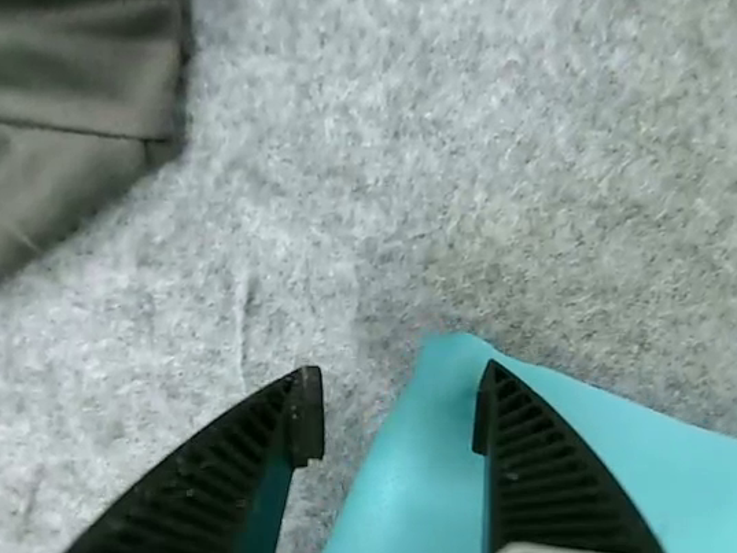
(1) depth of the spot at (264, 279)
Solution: 14.9 cm.
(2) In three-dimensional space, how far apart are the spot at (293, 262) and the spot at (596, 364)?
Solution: 8.0 cm.
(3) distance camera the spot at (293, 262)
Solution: 14.8 cm.
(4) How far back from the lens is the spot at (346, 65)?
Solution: 13.5 cm.
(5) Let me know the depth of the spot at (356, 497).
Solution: 15.3 cm.
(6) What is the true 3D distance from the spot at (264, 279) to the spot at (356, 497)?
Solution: 5.8 cm.
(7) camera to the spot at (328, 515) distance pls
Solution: 16.7 cm.
